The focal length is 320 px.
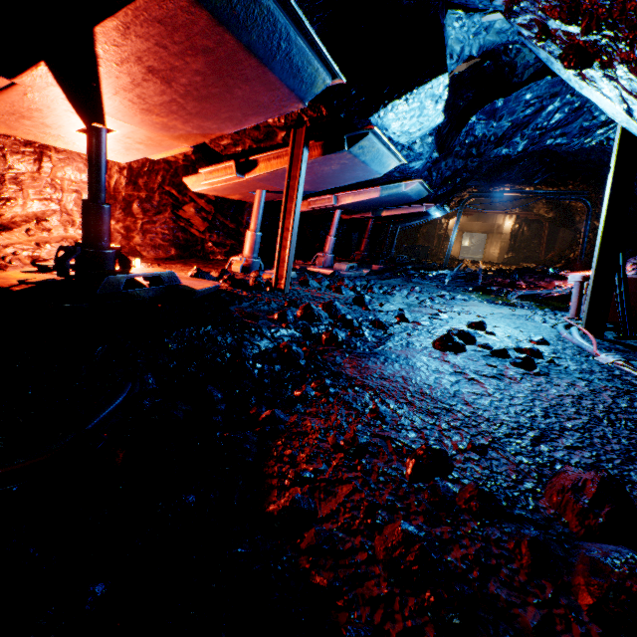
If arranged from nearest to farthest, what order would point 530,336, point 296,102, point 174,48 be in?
point 174,48 → point 296,102 → point 530,336

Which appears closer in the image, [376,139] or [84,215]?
[84,215]

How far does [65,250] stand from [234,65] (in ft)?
8.05

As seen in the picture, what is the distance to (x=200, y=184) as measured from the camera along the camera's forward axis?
495 cm

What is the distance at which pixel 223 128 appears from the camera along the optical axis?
11.0 feet

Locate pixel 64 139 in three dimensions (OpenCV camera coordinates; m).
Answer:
(-2.59, -1.82, 3.24)

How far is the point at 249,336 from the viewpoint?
268 cm

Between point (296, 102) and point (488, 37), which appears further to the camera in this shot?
point (488, 37)

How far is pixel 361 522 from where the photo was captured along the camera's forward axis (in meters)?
1.15

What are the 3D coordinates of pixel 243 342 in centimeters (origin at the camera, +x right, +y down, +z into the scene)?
(-60, 20, 256)

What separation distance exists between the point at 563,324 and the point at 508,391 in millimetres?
2602

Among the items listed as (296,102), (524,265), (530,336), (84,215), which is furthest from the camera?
(524,265)

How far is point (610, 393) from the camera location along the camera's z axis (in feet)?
7.71

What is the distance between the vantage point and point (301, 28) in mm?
2248

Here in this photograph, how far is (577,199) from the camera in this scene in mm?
13117

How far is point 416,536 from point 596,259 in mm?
4280

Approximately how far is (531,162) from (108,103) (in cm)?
1400

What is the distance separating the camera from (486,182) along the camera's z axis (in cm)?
1280

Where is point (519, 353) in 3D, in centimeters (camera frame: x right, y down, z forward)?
(192, 34, 306)

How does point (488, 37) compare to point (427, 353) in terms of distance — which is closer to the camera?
point (427, 353)

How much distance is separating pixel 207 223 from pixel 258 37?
226 inches

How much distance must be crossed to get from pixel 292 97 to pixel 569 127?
22.9 feet

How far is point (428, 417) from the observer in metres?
1.82
